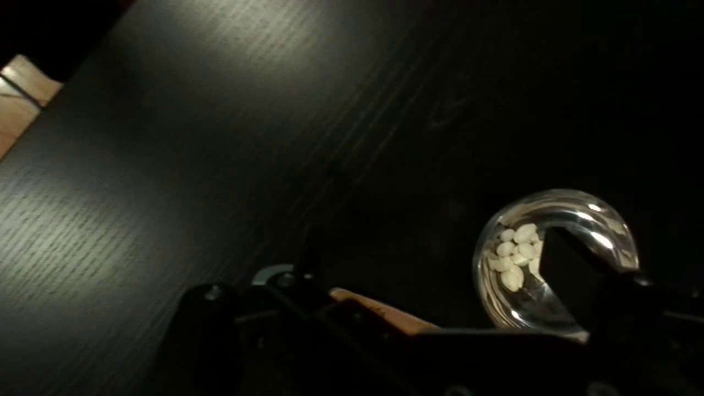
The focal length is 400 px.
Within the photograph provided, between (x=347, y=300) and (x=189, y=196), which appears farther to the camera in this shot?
(x=189, y=196)

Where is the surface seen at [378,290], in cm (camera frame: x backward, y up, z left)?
(-33.9, -7.7, -2.0)

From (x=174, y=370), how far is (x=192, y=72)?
0.909 ft

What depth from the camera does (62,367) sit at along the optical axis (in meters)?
0.32

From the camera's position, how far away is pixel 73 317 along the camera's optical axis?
314mm

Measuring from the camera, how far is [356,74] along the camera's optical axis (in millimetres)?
324

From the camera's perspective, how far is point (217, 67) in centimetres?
31.1

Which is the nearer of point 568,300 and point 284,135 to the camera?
point 568,300

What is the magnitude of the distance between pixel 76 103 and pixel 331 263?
0.749 ft

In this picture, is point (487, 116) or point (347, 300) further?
point (487, 116)

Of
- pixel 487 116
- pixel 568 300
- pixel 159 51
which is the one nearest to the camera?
pixel 568 300

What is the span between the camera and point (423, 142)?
0.33m

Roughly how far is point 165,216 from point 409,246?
7.74 inches

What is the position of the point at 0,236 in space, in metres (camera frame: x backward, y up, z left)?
(-0.304, -0.028, 0.265)

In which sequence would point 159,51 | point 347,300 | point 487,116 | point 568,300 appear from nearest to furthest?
point 347,300 → point 568,300 → point 159,51 → point 487,116

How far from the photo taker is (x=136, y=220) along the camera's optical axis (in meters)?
0.31

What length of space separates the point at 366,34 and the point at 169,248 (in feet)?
0.76

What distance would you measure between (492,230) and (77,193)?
33.0 cm

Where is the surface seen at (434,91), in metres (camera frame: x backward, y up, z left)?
(-0.332, 0.088, -0.066)

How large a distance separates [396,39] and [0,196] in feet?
1.07

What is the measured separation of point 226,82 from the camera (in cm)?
31.3

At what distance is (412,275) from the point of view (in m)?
0.34

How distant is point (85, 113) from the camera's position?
304mm
